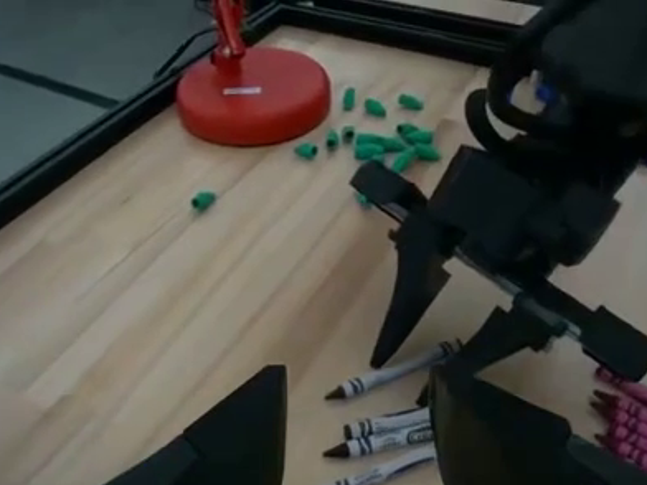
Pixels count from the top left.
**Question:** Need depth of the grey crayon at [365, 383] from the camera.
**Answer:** 31.3 centimetres

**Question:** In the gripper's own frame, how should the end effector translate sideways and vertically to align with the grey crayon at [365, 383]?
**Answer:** 1.7 centimetres to the right, then 9.7 centimetres down

